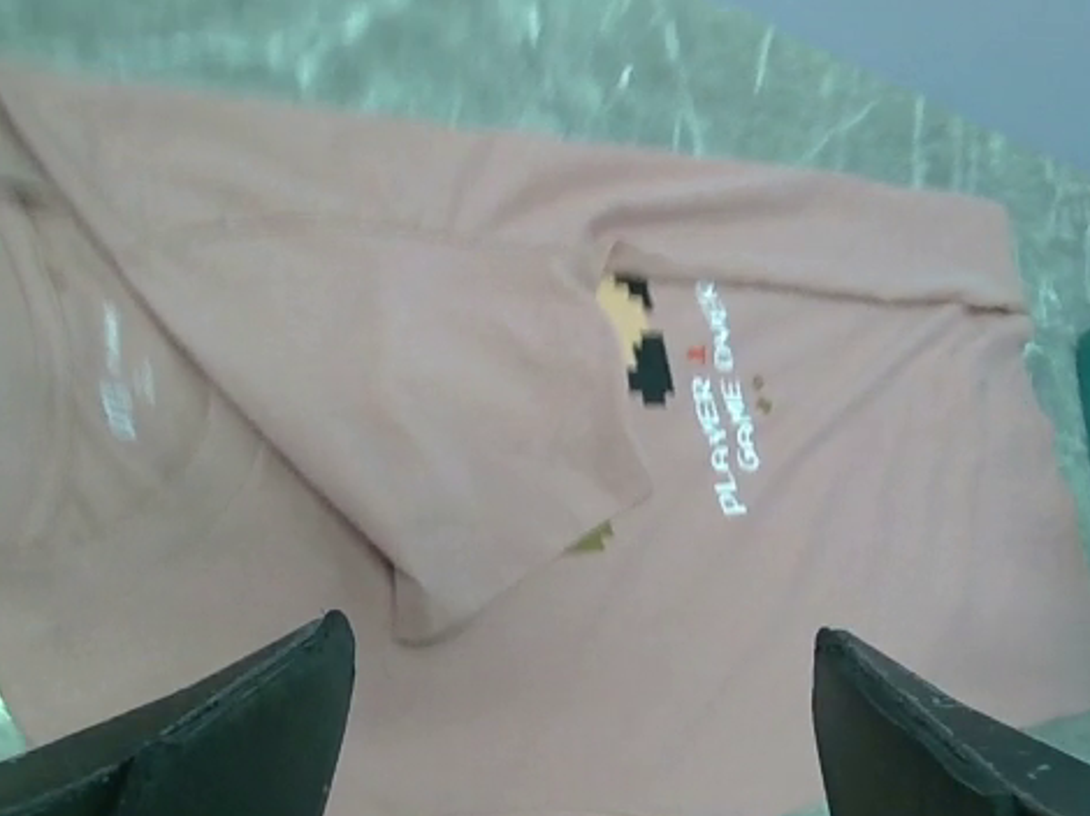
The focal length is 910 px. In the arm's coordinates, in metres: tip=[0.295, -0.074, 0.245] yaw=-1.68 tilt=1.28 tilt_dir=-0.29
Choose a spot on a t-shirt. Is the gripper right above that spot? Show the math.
T-shirt: pixel (601, 425)
Where the gripper would land: (280, 765)
Gap right in the image ≈ 0.131 m
Gap up in the image ≈ 0.172 m
Image right, in the arm's axes = (cos(yaw), sin(yaw)) = (cos(-1.68), sin(-1.68)) = (-0.109, -0.994)
Image up, in the arm's axes = (-sin(yaw), cos(yaw)) = (0.994, -0.109)
Move = gap right * image right + gap up * image up = 0.131 * (-0.109, -0.994) + 0.172 * (0.994, -0.109) = (0.157, -0.149) m
New position = tip + move = (0.295, -0.074) + (0.157, -0.149) = (0.452, -0.223) m
Length of the move = sqrt(0.157^2 + (-0.149)^2) = 0.216 m
Lined up (within 0.02 m)? 0.216 >= 0.02, so no
